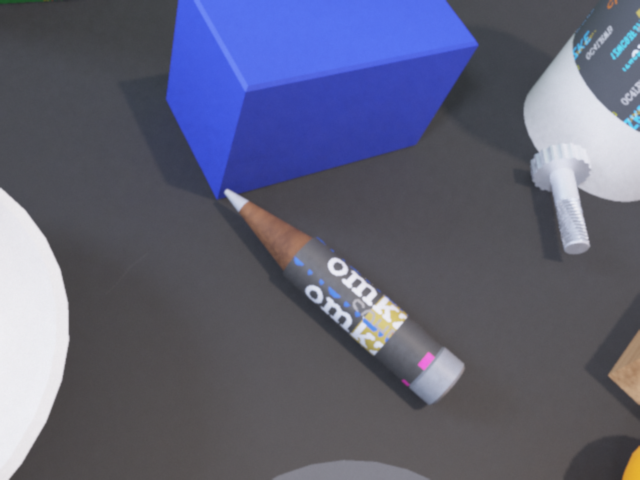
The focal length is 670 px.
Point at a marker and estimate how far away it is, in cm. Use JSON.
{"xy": [356, 305], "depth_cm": 22.1}
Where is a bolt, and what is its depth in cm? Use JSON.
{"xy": [562, 180], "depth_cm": 28.0}
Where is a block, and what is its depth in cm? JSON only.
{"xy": [308, 82], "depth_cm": 21.0}
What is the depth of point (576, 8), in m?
0.378
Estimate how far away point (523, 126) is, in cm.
31.5
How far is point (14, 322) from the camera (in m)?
0.191
